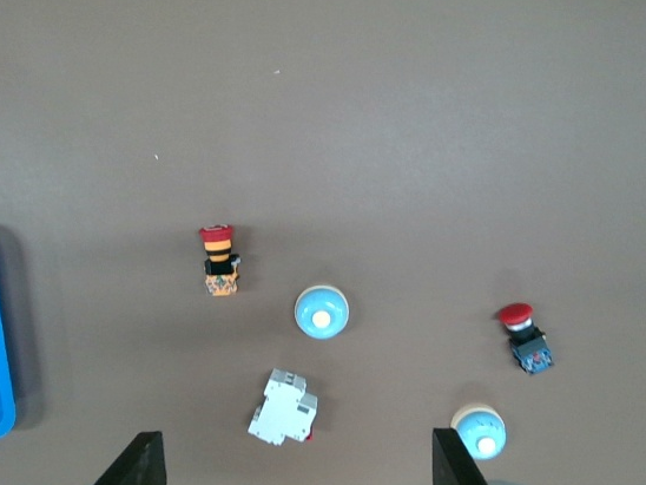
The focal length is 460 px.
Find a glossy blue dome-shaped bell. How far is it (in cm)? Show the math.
Location: (321, 308)
Endpoints: (295, 312), (348, 312)
Size in the image = 348 - 295 = 53 px
True size: about 6.1 cm
Distance = focal length * true size / size in the image = 460 * 6.1 / 53 = 52.9 cm
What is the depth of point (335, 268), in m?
0.540
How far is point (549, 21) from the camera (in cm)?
48.4
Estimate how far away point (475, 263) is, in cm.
53.5
